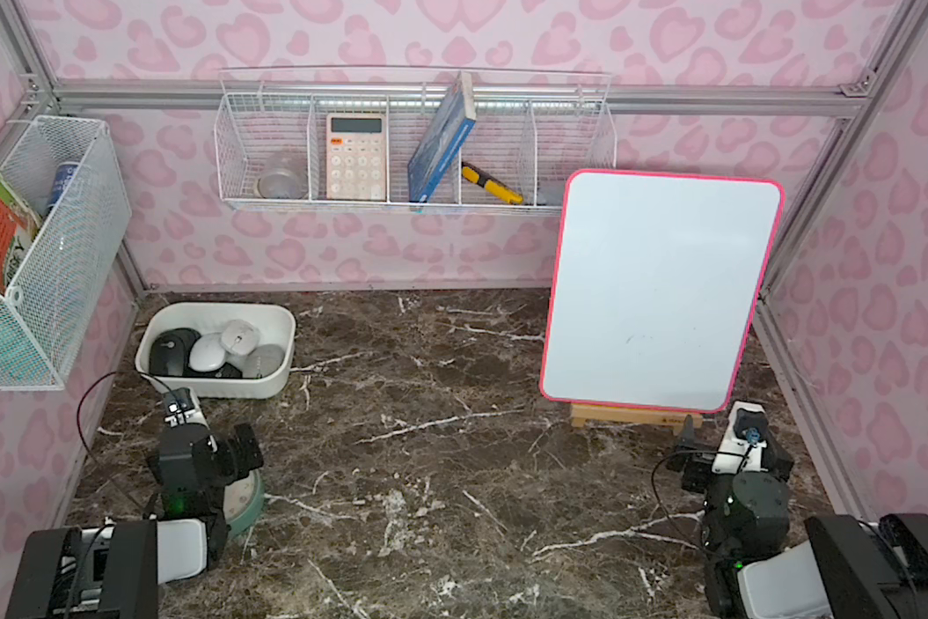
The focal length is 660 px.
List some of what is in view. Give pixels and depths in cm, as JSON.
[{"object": "yellow utility knife", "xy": [495, 187], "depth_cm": 99.5}, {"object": "clear tape roll", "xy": [275, 184], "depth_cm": 99.2}, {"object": "blue book", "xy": [434, 159], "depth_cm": 92.1}, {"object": "pink white calculator", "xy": [356, 163], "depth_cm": 96.8}, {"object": "white board pink frame", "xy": [653, 289], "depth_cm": 92.9}]
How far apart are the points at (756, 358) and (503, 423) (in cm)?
45.8
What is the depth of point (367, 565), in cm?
90.1
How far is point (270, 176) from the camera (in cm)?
96.0
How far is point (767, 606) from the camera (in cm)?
65.2
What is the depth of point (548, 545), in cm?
91.4
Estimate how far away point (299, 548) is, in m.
0.914
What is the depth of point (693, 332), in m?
0.941
